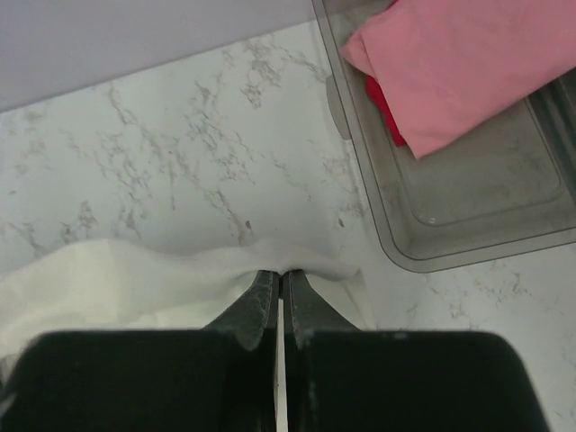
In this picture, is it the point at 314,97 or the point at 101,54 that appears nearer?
the point at 314,97

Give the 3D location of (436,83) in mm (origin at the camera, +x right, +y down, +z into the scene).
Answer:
(181, -162, 422)

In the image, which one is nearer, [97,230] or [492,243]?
[492,243]

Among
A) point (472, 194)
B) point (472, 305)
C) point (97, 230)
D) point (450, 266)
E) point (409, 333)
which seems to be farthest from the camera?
point (97, 230)

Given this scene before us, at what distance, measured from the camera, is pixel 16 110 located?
647mm

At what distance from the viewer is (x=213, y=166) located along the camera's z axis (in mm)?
531

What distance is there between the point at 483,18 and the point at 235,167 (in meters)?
0.36

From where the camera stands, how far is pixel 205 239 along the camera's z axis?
1.646ft

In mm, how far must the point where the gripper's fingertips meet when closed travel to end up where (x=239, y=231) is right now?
351

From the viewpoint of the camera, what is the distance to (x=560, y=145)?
1.432 feet

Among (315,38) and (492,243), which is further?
(315,38)

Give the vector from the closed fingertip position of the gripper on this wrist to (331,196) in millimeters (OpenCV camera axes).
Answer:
(64, -48, 333)

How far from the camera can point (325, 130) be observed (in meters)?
0.51

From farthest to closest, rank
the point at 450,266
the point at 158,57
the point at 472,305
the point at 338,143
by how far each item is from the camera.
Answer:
the point at 158,57 > the point at 338,143 > the point at 472,305 > the point at 450,266

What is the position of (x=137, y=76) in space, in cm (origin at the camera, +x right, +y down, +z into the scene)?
(-26.0, -24.4, 60.9)

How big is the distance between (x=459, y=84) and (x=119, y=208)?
502mm

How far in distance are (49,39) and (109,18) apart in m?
0.10

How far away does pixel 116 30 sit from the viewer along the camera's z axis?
1.739 ft

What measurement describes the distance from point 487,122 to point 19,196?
737 millimetres

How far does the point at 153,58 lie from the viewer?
59.2cm

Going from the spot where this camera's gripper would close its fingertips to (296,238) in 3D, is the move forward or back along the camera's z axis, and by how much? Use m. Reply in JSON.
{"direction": "forward", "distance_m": 0.327}

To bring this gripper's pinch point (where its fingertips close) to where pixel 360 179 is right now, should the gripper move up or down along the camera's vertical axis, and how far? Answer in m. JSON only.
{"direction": "up", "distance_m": 0.072}

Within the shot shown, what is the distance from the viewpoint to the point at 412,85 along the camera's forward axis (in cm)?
43.7

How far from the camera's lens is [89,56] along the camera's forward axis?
1.863 feet

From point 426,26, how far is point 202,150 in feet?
1.15

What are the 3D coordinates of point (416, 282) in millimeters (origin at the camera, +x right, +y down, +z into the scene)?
(160, 80, 431)

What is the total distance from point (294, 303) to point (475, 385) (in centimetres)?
6.6
